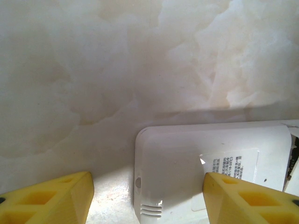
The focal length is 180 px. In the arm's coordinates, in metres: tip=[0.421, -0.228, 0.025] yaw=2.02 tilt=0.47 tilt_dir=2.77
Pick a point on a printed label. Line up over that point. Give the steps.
Printed label: pixel (231, 163)
Spot straight below the gripper: (147, 180)
Offset right in the image ≈ 0.043 m
Offset up in the image ≈ 0.007 m
Image right, in the arm's axes = (cos(yaw), sin(yaw)) = (cos(2.02), sin(2.02)) = (-0.434, 0.901)
Image up, in the arm's axes = (-sin(yaw), cos(yaw)) = (-0.901, -0.434)
Move = offset right * image right + offset up * image up = 0.043 * (-0.434, 0.901) + 0.007 * (-0.901, -0.434) = (-0.025, 0.036) m
New position = tip + move = (0.421, -0.228) + (-0.025, 0.036) = (0.396, -0.192) m
Distance to move = sqrt((-0.025)^2 + 0.036^2) = 0.044 m
Lined up before the move (within 0.02 m)? 0.044 >= 0.02, so no
